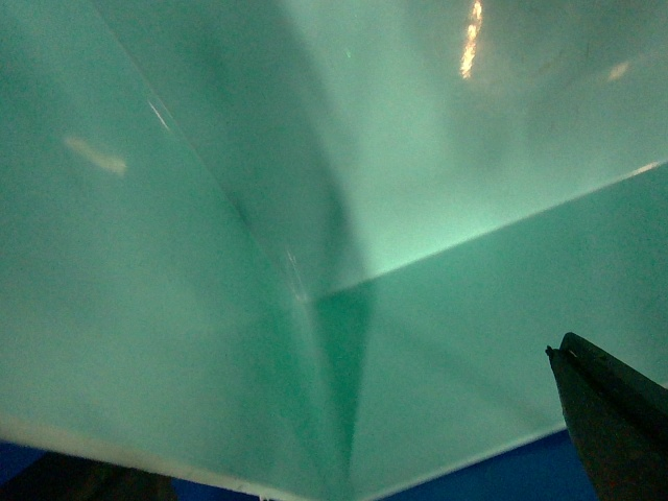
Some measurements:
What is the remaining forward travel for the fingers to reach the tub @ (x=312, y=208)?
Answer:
10.6 cm
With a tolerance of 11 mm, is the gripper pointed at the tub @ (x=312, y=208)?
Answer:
nope
